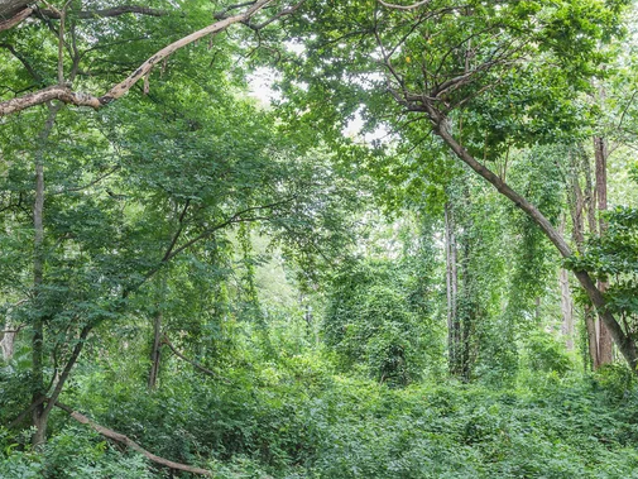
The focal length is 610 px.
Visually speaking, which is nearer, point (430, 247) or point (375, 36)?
point (375, 36)

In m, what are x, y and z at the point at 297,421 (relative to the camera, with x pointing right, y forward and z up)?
(-0.30, 8.62, -2.58)

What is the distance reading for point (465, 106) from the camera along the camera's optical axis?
34.0ft

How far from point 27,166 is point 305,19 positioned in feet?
13.6

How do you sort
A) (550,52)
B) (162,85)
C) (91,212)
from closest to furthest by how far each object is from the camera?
(91,212)
(162,85)
(550,52)

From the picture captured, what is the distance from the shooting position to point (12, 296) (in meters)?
7.87

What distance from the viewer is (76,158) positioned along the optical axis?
24.9ft

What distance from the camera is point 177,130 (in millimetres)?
7658

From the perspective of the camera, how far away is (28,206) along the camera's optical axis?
25.7 ft

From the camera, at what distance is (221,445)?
25.8 feet

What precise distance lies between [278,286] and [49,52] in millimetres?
17711

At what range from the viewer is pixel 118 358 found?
9327 mm

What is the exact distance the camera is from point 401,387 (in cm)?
1448

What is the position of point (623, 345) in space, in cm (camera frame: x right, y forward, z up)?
(497, 988, -173)

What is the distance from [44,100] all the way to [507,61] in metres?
7.47

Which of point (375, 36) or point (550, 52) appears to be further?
point (550, 52)

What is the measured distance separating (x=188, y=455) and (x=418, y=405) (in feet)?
14.8

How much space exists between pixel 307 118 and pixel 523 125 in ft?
11.6

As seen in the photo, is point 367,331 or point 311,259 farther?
point 367,331

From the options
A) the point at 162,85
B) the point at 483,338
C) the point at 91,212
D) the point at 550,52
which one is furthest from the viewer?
the point at 483,338

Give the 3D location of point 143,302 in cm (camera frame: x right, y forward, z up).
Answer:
(-211, 735, -76)

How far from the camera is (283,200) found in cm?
832

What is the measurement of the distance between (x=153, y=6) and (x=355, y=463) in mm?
6510
